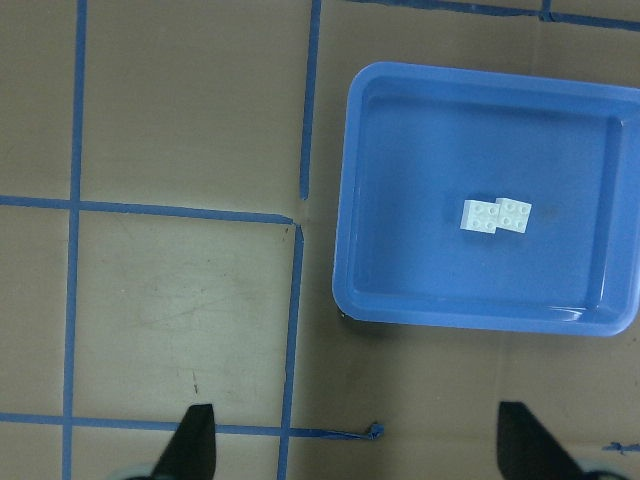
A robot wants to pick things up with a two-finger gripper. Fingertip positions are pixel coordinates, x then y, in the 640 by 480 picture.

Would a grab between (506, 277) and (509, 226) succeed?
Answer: No

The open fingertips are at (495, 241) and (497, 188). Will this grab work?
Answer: Yes

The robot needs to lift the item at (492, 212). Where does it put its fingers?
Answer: [[491, 241], [493, 189]]

